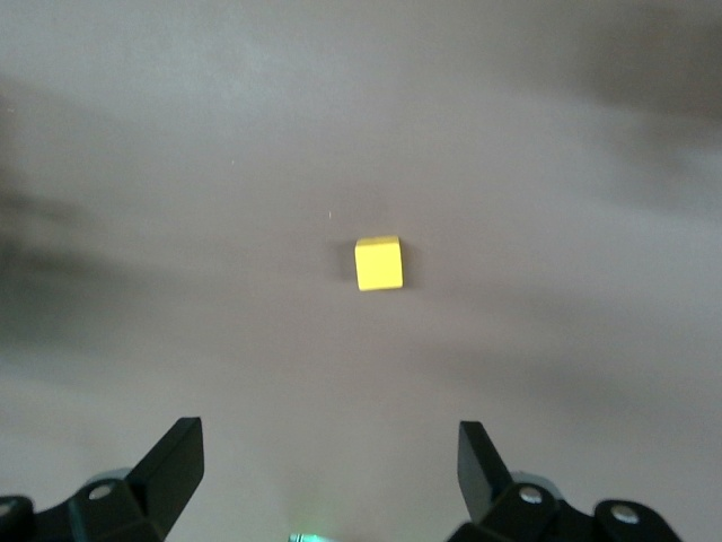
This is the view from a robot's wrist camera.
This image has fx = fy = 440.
I need to point straight at the yellow block. How much left/right, how much up/down?
=> 31 mm to the right; 24 mm up
Is the yellow block beyond where the jaws end up after a 600 mm advance along their pointing direction? Write 1 for yes and 0 for no.
=> 0
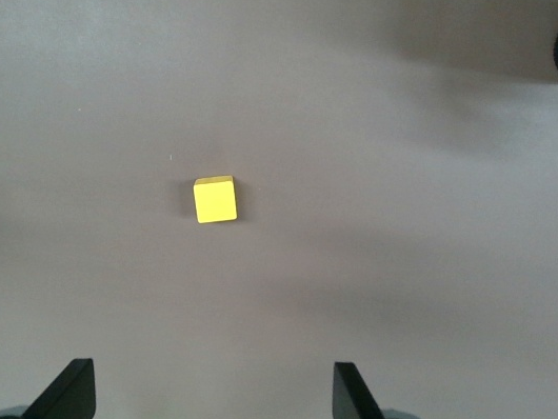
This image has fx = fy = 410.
I need to point straight at the yellow block. How much left/right, how much up/down?
=> 22 mm to the left; 60 mm up
Is the yellow block beyond where the jaws end up after a 500 mm advance along their pointing direction? Write 1 for yes and 0 for no.
=> 0
